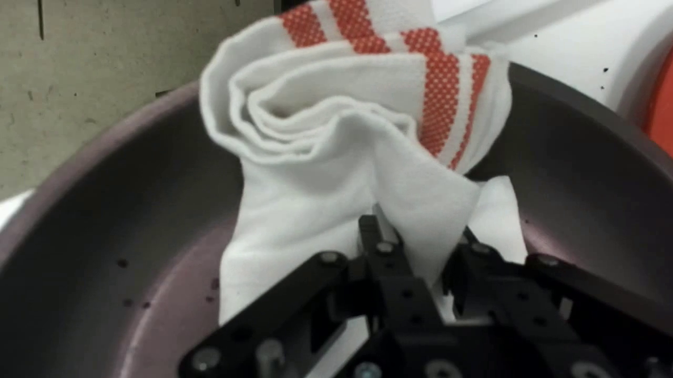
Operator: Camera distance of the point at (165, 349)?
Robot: 6.9 inches.
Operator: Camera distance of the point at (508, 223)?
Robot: 7.3 inches.
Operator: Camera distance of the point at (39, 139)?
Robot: 31.4 inches.
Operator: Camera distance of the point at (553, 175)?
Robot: 7.5 inches.
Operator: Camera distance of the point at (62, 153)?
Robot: 31.6 inches.
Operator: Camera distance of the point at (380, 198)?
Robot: 6.0 inches.
